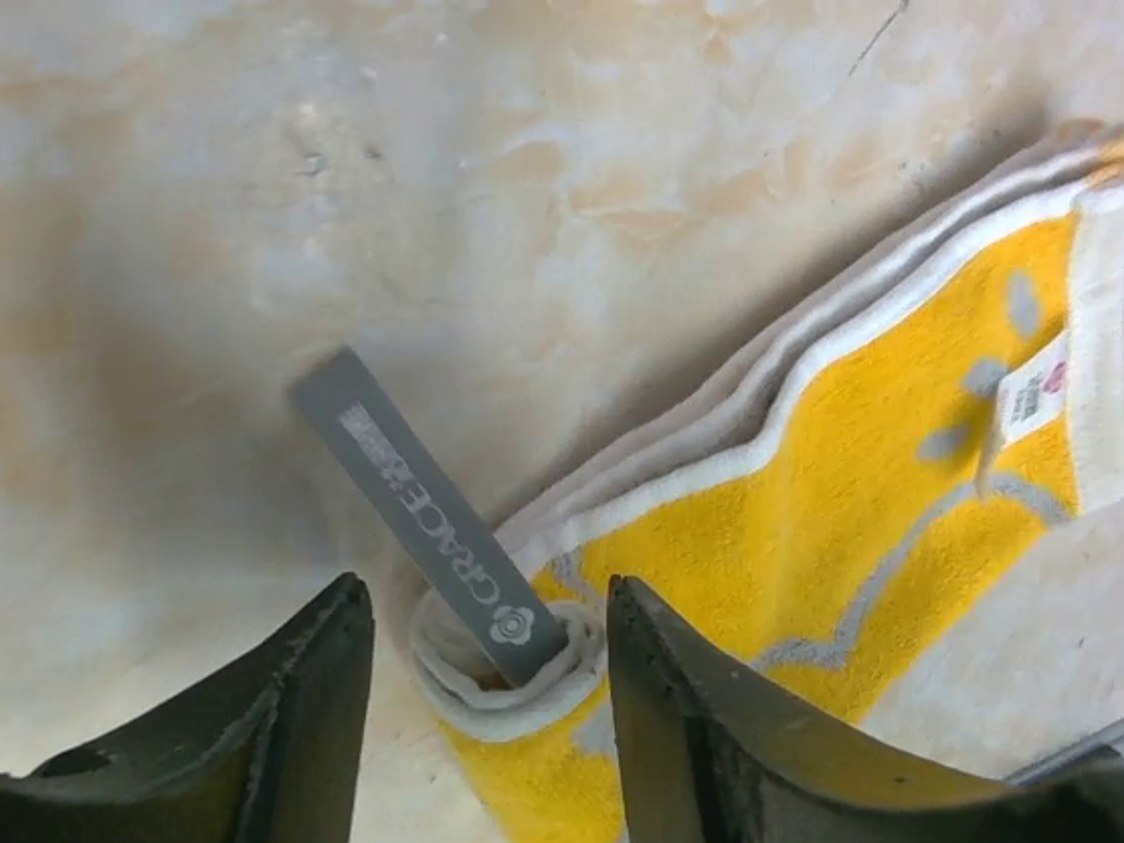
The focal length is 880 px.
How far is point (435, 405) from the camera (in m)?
0.150
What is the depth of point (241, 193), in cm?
11.7
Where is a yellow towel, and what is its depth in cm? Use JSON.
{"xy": [898, 435], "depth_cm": 21.2}
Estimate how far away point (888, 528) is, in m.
0.229
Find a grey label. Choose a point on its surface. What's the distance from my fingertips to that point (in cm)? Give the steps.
Where the fingertips would meet: at (487, 599), depth ≈ 14.9 cm
Grey label: at (338, 395), depth ≈ 13.7 cm
Forward = object depth - fingertip depth = 13.7 - 14.9 = -1.2 cm
Right of the fingertips ≈ -2.3 cm
Down from the fingertips ≈ -3.3 cm
Total distance = sqrt(forward^2 + right^2 + down^2) = sqrt((-1.2)^2 + (-2.3)^2 + (-3.3)^2) = 4.2 cm
